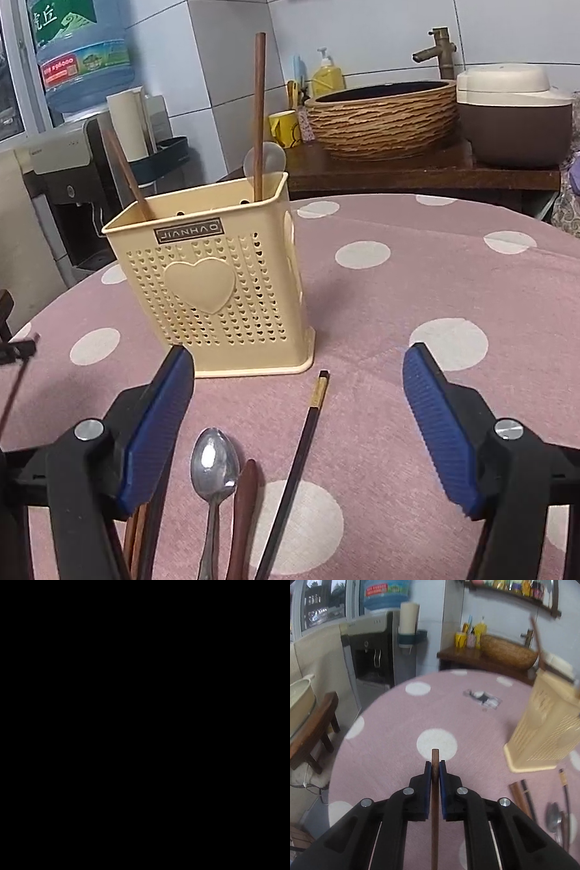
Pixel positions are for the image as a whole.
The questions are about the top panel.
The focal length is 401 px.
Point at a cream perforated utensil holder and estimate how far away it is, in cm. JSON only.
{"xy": [222, 282], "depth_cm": 29.5}
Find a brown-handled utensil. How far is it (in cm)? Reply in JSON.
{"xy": [243, 510], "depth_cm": 20.9}
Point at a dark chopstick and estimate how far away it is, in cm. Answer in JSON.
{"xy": [299, 452], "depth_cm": 25.2}
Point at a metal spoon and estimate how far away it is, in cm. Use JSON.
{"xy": [215, 461], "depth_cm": 24.0}
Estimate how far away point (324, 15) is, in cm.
111.4
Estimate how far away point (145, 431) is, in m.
0.078
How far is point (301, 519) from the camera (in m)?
0.206
